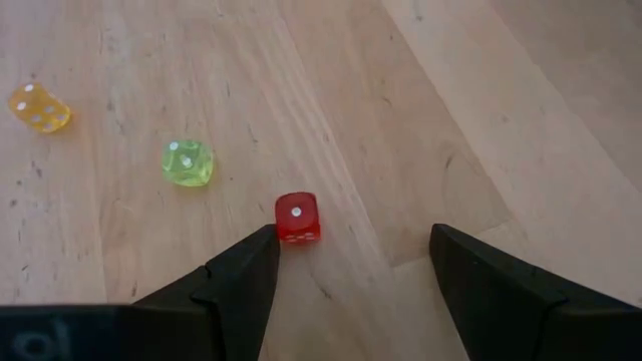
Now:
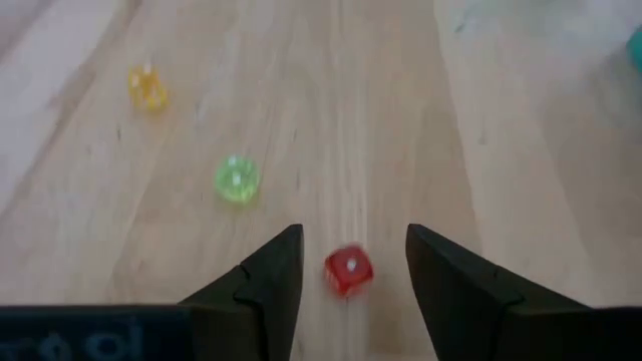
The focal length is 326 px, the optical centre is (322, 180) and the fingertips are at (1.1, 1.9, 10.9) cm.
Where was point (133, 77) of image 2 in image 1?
[17, 103]
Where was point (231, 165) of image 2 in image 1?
[174, 150]
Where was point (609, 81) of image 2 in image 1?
out of view
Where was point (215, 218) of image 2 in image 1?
[183, 210]
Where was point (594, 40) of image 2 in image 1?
out of view
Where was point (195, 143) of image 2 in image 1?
[126, 145]
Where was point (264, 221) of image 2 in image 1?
[237, 193]
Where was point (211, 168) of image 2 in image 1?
[155, 162]
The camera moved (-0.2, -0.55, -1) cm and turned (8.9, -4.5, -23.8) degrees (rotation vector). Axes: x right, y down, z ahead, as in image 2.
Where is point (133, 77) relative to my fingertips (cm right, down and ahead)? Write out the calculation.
Match in image 1: (17, 103)
Lens distortion: small
Corrected for the turn = (17, 103) rotated by (-8.9, 4.5, 23.8) degrees = (114, 58)
Parallax in x = 114 - 133 = -19 px
Pixels from centre = 114 - 322 = -208 px
Depth = (focal length × move right - pixels from centre × move ahead) / parallax = (326 × (-0.2) - (-208) × (-1)) / (-19) = (-65.2 - 208) / (-19) = -273.2 / (-19) = 14.4 cm
Right of the camera = (x - centre x) × depth / focal length = (133 - 322) × 14.4 / 326 = -8.3 cm
Down from the camera = (y - centre y) × depth / focal length = (77 - 180) × 14.4 / 326 = -4.5 cm
From the fingertips = (right, down, depth) - fingertips = (-8.3, -4.5, 14.4) - (1.1, 1.9, 10.9) = (-9.4, -6.4, 3.5) cm
If I closed now, would that point be between the fingertips? no
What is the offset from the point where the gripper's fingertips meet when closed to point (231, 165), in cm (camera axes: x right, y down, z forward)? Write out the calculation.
Match in image 1: (174, 150)
Lens distortion: small
Corrected for the turn = (174, 150) rotated by (-8.9, 4.5, 23.8) degrees = (218, 150)
Parallax in y = 150 - 165 = -15 px
Pixels from centre = 150 - 180 = -30 px
Depth = (focal length × move down - pixels from centre × move ahead) / parallax = (326 × (-0.55) - (-30) × (-1)) / (-15) = (-179.3 - 30) / (-15) = -209.3 / (-15) = 14.0 cm
Right of the camera = (x - centre x) × depth / focal length = (231 - 322) × 14.0 / 326 = -3.9 cm
Down from the camera = (y - centre y) × depth / focal length = (165 - 180) × 14.0 / 326 = -0.6 cm
From the fingertips = (right, down, depth) - fingertips = (-3.9, -0.6, 14.0) - (1.1, 1.9, 10.9) = (-5.0, -2.5, 3.1) cm
If I closed now, would that point be between the fingertips? no
